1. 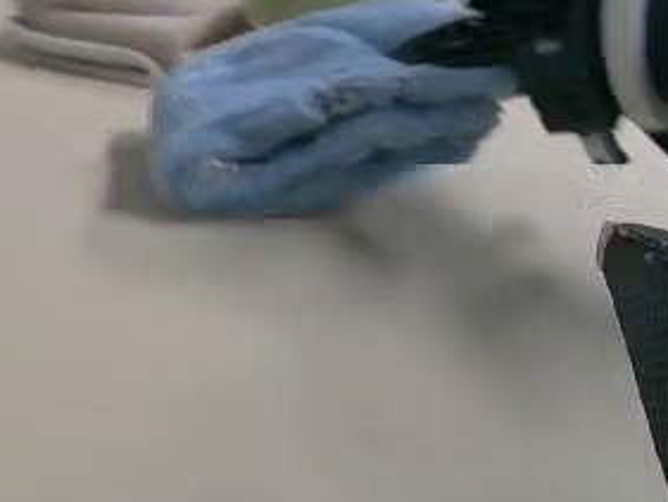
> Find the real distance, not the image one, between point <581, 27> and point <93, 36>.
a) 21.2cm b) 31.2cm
b)
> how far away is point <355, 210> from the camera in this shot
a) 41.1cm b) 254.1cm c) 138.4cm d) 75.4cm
a)
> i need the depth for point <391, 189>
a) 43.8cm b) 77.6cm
a)
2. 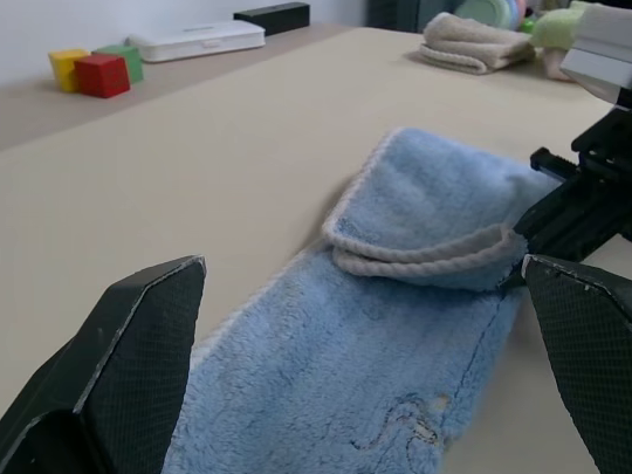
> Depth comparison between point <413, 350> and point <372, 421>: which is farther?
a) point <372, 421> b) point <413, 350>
b)
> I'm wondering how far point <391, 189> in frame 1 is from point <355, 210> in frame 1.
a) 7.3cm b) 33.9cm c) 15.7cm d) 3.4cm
d)
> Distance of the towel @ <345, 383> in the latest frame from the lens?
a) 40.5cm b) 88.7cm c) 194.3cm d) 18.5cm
d)
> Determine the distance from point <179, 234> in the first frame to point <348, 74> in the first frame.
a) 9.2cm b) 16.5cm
a)
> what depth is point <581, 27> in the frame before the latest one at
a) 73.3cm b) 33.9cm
b)
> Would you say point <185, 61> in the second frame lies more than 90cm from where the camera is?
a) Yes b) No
b)
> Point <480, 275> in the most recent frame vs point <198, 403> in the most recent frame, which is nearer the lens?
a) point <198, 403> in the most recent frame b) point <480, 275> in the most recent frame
a)
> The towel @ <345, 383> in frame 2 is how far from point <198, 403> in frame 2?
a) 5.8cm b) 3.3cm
a)
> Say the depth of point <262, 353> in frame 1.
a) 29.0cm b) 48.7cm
a)
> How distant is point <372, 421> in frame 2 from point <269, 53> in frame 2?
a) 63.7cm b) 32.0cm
a)
